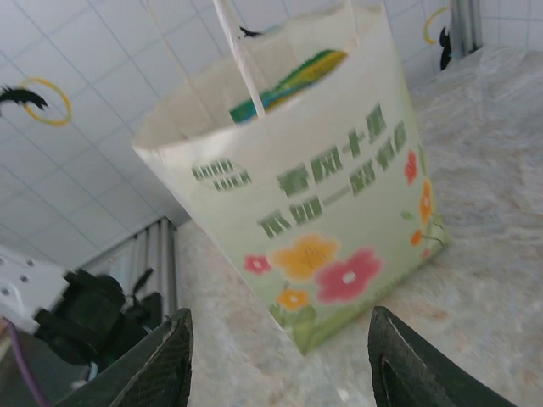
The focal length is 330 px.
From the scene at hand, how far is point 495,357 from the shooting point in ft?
0.899

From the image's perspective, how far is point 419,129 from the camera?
54.3 centimetres

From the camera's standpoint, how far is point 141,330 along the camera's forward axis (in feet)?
1.408

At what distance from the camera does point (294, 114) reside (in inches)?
7.82

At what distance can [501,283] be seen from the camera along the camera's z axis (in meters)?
0.313

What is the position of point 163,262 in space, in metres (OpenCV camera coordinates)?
(-0.197, 0.104, 0.587)

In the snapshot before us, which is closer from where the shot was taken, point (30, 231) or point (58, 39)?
point (58, 39)

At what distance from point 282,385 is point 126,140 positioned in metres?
0.491

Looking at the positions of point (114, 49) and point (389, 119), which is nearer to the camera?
point (389, 119)

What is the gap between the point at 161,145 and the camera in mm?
281

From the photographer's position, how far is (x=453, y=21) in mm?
660

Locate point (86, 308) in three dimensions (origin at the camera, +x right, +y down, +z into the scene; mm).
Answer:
(-207, 115, 362)

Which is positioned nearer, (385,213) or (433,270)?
(385,213)

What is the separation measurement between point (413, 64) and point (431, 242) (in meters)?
0.509

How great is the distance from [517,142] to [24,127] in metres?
0.747

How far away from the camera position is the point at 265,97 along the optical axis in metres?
0.278

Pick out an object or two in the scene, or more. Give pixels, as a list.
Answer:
- white handle (242, 59)

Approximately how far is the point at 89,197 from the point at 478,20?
2.747 ft
